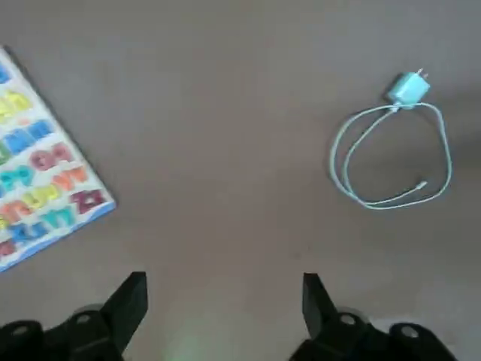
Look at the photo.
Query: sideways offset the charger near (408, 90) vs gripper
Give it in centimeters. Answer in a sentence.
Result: I'd say 25.9 cm to the right.
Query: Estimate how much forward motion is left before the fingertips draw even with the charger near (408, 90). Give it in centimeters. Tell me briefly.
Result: Roughly 31.6 cm.
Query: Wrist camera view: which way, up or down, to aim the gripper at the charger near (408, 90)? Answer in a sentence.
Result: It's up.
